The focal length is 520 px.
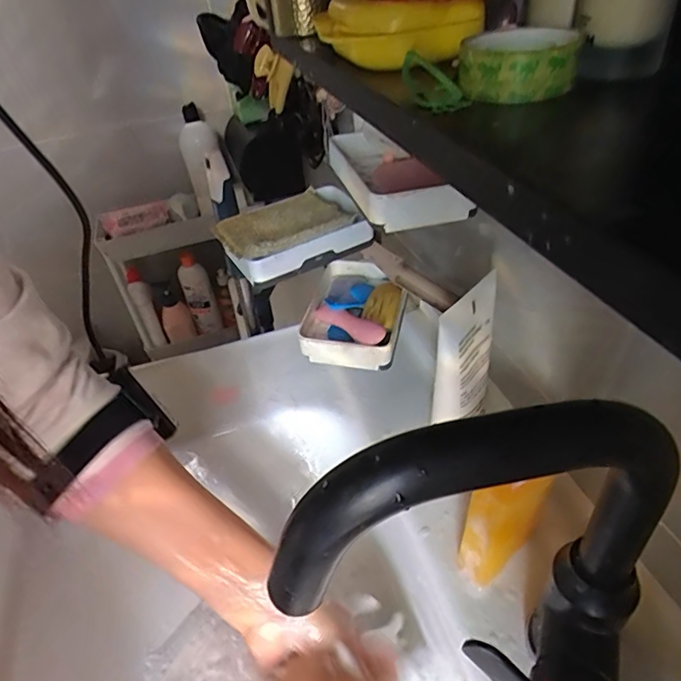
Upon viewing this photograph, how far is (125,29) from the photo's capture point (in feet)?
3.500

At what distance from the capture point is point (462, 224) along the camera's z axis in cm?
45.1

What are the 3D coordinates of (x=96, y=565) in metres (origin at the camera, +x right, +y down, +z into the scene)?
(-0.218, 0.200, 0.460)

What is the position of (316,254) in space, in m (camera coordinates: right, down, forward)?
(-0.021, -0.077, 0.462)

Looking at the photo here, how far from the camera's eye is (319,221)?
1.527 ft

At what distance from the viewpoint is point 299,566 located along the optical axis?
18.2 centimetres

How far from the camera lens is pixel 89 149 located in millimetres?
1111

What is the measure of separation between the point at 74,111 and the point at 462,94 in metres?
1.159

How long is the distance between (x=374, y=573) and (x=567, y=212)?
0.425 m

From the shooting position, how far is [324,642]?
36.1 centimetres

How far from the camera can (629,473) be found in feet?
0.619

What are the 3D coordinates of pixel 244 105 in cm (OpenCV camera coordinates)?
(-18.5, -45.6, 99.9)

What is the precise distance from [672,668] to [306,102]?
0.717 m

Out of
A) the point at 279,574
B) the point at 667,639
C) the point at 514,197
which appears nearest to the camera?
the point at 514,197

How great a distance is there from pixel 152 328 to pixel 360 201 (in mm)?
956

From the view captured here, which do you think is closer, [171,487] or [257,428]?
[171,487]

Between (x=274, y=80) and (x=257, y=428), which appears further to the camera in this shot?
(x=274, y=80)

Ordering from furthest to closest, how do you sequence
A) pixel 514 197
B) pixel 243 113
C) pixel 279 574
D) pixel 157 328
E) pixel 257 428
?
pixel 157 328
pixel 243 113
pixel 257 428
pixel 279 574
pixel 514 197

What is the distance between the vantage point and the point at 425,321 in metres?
0.570

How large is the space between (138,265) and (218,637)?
3.019 feet

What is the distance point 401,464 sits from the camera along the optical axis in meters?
0.162

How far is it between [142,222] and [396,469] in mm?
1043

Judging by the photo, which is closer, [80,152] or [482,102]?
[482,102]
